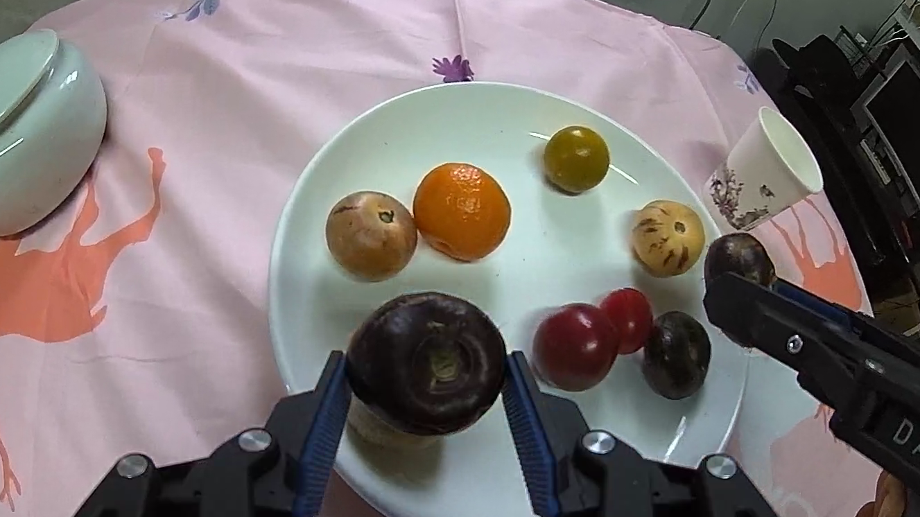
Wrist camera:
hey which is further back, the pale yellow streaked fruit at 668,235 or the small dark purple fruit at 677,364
That would be the pale yellow streaked fruit.

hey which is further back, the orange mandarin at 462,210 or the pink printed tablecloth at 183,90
That would be the pink printed tablecloth.

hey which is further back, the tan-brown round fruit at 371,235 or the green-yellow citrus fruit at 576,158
That would be the green-yellow citrus fruit.

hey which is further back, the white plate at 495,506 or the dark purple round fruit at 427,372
That would be the white plate.

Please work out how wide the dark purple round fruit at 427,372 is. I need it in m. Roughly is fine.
Somewhere near 0.04 metres.

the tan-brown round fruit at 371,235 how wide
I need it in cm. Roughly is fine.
Close to 4 centimetres.

